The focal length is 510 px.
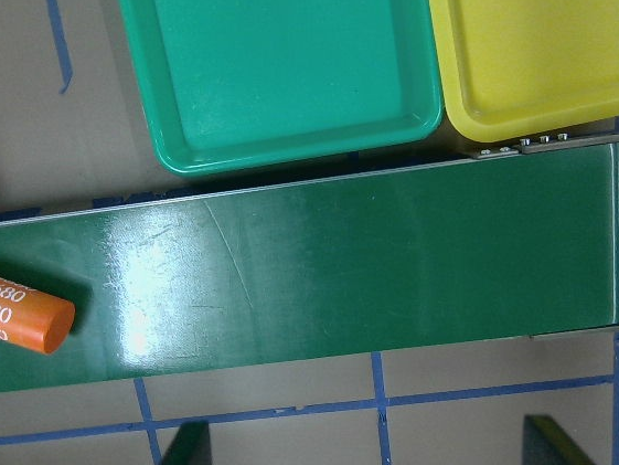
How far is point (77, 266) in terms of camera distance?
0.435 metres

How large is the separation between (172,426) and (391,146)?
366mm

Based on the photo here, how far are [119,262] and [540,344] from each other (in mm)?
399

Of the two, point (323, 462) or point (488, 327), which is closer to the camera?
point (488, 327)

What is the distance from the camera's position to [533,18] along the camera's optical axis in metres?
0.429

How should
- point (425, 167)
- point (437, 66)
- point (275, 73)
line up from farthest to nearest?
point (275, 73) > point (437, 66) > point (425, 167)

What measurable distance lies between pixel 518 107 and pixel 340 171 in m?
0.164

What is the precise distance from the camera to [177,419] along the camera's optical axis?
21.26 inches

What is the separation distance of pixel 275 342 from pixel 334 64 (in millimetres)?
245

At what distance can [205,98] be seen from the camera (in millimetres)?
460

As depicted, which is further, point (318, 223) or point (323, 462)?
point (323, 462)

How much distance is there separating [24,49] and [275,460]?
1.530 feet

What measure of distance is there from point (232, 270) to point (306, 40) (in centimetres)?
20.6

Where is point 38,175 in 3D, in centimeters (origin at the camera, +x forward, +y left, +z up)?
(49.0, 25.4, 5.4)

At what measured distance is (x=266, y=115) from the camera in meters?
0.460

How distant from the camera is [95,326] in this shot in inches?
17.56

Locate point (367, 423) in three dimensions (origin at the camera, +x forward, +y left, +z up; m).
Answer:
(0.527, -0.061, -0.198)

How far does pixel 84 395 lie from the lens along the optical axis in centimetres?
54.1

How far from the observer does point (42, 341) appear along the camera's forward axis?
41.6 cm

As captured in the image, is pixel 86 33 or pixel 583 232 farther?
pixel 86 33

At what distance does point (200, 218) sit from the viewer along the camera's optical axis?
41.8 cm

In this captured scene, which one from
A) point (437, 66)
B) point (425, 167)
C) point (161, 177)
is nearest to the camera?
point (425, 167)

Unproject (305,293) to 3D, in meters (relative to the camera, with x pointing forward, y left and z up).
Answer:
(0.426, 0.004, -0.051)
